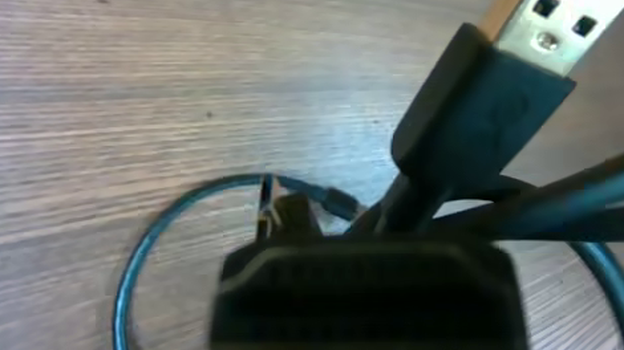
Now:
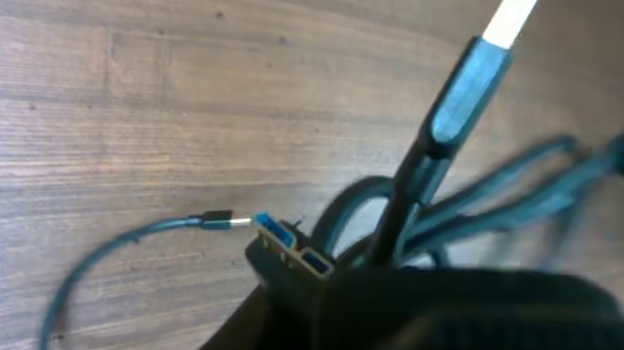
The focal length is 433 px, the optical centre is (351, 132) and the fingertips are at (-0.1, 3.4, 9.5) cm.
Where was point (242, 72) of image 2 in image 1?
[43, 15]
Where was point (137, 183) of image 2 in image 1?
out of view
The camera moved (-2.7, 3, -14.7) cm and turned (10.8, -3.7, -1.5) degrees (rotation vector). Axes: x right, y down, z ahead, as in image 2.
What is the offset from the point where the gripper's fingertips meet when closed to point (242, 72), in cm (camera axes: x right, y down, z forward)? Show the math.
Same point in image 1: (43, 15)
Lens distortion: small
With the camera's turn undone = (43, 15) rotated by (-10.8, 3.7, 1.5) degrees = (94, 95)
Disparity in x = 94 - 242 = -148 px
Pixels from centre = 94 - 351 = -257 px
Depth = (focal length * move right - pixels from centre * move ahead) / disparity = (433 * (-2.7) - (-257) * (-14.7)) / (-148) = (-1169.1 - 3777.9) / (-148) = -4947 / (-148) = 33.4 cm
Right of the camera = (x - centre x) * depth / focal length = (242 - 351) * 33.4 / 433 = -8.4 cm
Down from the camera = (y - centre y) * depth / focal length = (72 - 132) * 33.4 / 433 = -4.6 cm
Offset = (right, down, depth) - fingertips = (-8.4, -4.6, 33.4) - (-0.1, 3.4, 9.5) = (-8.3, -8.0, 23.9) cm
Is that point where the fingertips would close? no
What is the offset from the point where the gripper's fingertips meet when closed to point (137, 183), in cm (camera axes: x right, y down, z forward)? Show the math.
Same point in image 1: out of view, so can't triangulate
Depth by eye ≈ 27.6 cm
Right of the camera ≈ -13.8 cm
Down from the camera ≈ 3.3 cm
Offset = (right, down, depth) - fingertips = (-13.8, 3.3, 27.6) - (-0.1, 3.4, 9.5) = (-13.7, -0.1, 18.1) cm
Is that point where the fingertips would close? no
